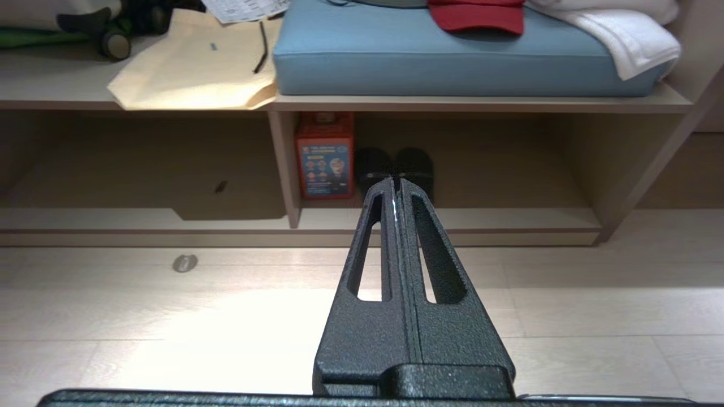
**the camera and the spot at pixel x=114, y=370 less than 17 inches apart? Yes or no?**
No.

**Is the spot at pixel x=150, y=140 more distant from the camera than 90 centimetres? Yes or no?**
Yes.

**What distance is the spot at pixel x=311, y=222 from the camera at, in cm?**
93.1 centimetres.

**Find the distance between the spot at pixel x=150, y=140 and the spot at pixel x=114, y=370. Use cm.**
69.9 centimetres.

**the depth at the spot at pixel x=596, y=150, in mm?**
961 millimetres.

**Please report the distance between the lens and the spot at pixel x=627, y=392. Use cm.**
71.4 centimetres.

